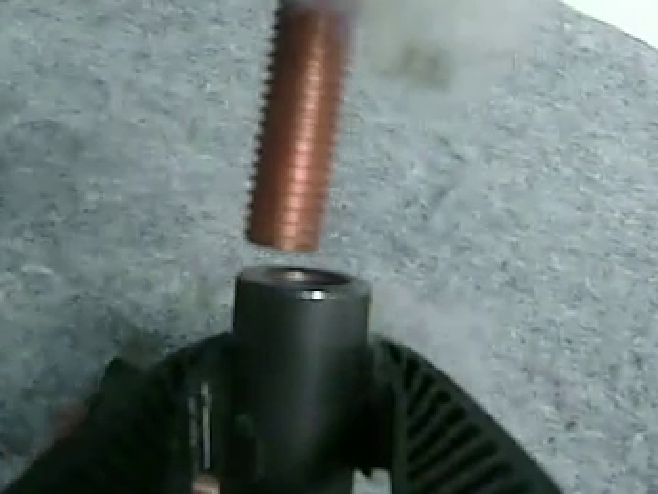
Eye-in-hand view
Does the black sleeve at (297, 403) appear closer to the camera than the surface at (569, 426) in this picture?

Yes.

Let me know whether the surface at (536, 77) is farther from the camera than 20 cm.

Yes.

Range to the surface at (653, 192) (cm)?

It's roughly 34.3 cm from the lens.

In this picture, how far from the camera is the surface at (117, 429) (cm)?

Looks like 10.3 cm.

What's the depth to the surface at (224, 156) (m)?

About 0.296 m.

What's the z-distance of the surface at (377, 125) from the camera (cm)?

The surface at (377, 125) sits about 33.0 cm away.

